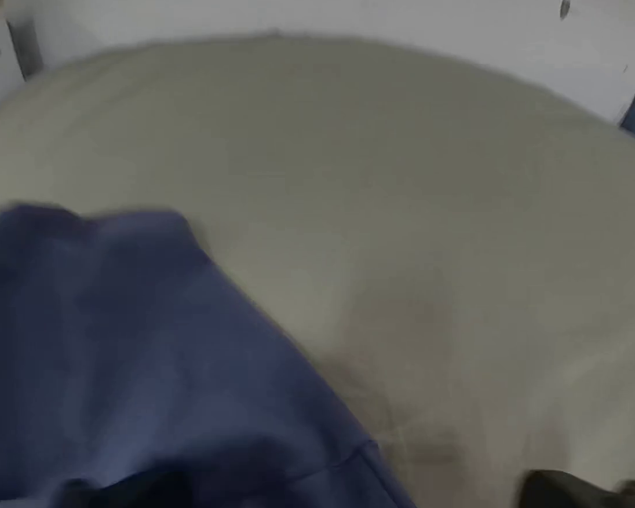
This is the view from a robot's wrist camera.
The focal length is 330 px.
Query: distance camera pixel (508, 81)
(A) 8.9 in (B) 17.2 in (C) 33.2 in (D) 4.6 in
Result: (B)
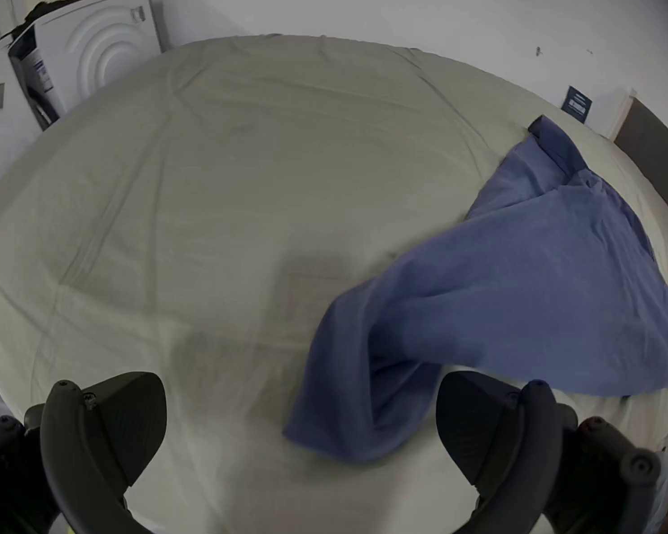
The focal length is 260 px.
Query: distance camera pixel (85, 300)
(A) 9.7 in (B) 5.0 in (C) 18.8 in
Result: (B)
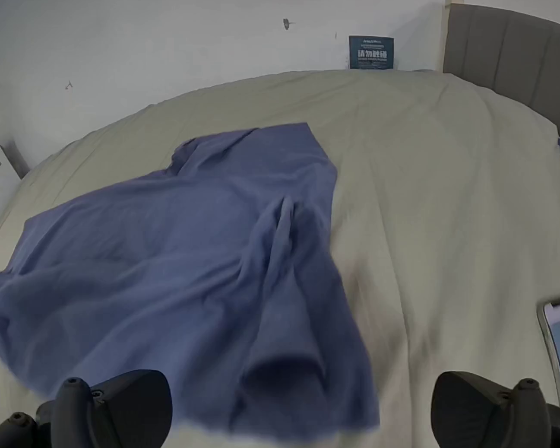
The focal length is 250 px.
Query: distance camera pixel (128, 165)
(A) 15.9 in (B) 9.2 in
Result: (A)
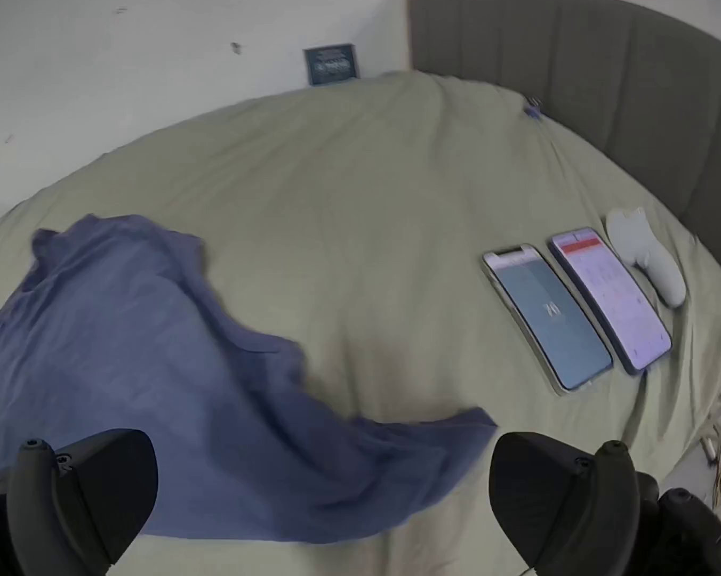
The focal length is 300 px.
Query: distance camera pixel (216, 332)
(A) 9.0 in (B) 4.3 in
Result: (A)
